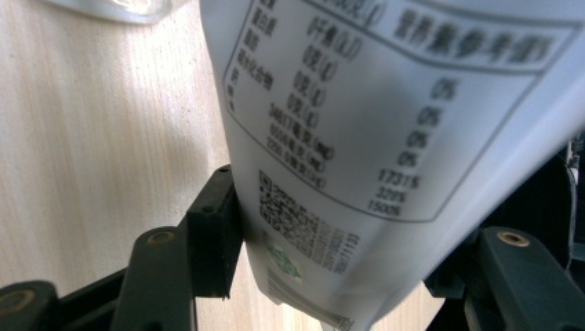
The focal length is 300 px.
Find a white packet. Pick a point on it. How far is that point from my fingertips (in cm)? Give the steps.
Where the fingertips would meet: at (315, 182), depth ≈ 11.2 cm
White packet: at (403, 102), depth ≈ 4.1 cm
Ahead = object depth - fingertip depth = 4.1 - 11.2 = -7.1 cm
Right of the fingertips ≈ 0.7 cm
Down from the fingertips ≈ -1.5 cm
Distance = sqrt(ahead^2 + right^2 + down^2) = sqrt((-7.1)^2 + 0.7^2 + (-1.5)^2) = 7.3 cm
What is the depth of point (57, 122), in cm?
12.2
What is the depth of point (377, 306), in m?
0.07
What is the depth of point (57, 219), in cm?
12.4
